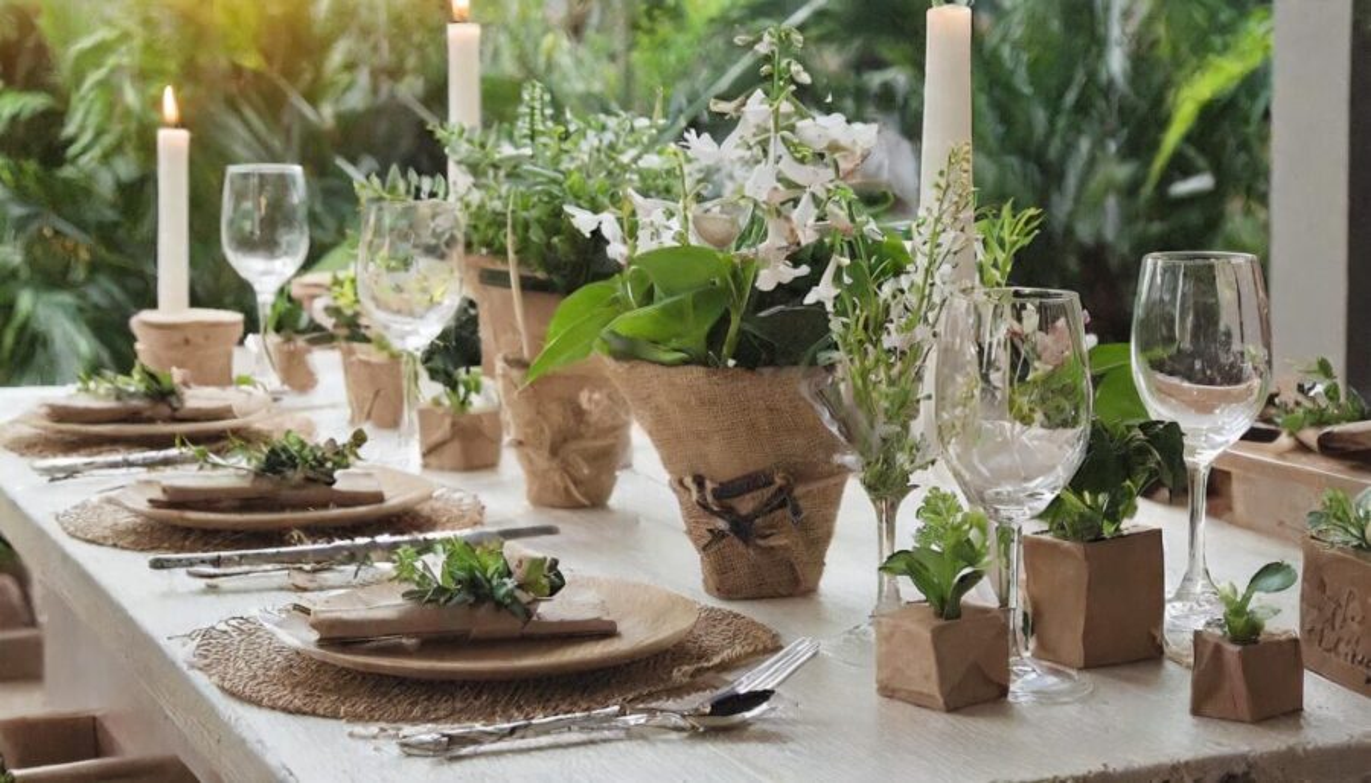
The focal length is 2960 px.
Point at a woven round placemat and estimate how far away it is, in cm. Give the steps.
Position in the image: (462, 703)
Opposite edges: (215, 684), (777, 643)
Span in the image = √((777 − 215)² + (684 − 643)²) = 563 px
True span ≈ 30.5 cm
Depth = focal length × true span / span in the image = 2960 × 30.5 / 563 = 160.4 cm
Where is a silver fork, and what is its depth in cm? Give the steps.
Position in the image: (623, 715)
Opposite edges: (404, 751), (812, 657)
Span in the image = √((812 − 404)² + (751 − 657)²) = 419 px
True span ≈ 21.7 cm
Depth = focal length × true span / span in the image = 2960 × 21.7 / 419 = 153.3 cm
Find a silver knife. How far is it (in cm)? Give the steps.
Position in the image: (343, 549)
Opposite edges: (148, 564), (559, 530)
Span in the image = √((559 − 148)² + (564 − 530)²) = 412 px
True span ≈ 26.5 cm
Depth = focal length × true span / span in the image = 2960 × 26.5 / 412 = 190.4 cm
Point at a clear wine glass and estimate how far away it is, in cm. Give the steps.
Position in the image: (1016, 431)
Opposite edges: (1007, 288), (1032, 699)
Span in the image = √((1032 − 1007)² + (699 − 288)²) = 412 px
True span ≈ 21.4 cm
Depth = focal length × true span / span in the image = 2960 × 21.4 / 412 = 153.7 cm
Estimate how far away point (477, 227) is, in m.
2.23
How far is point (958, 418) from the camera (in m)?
1.55
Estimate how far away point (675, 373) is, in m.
1.77
